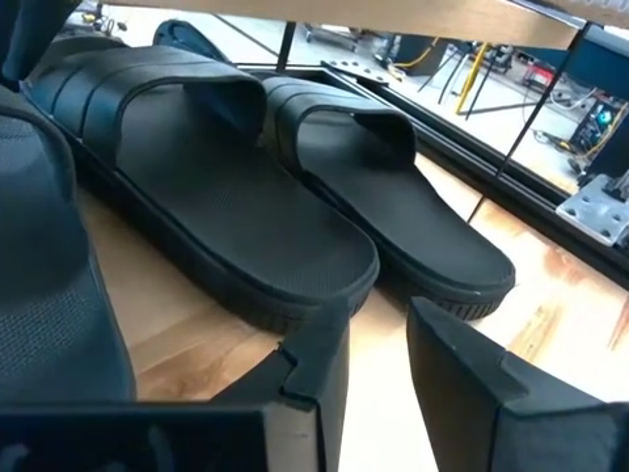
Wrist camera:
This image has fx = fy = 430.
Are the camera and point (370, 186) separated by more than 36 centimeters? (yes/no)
no
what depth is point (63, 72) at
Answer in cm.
approximately 23.9 centimeters
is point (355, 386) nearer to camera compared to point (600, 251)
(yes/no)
yes
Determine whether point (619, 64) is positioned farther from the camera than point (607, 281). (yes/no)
yes
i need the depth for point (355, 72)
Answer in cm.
approximately 50.6 centimeters
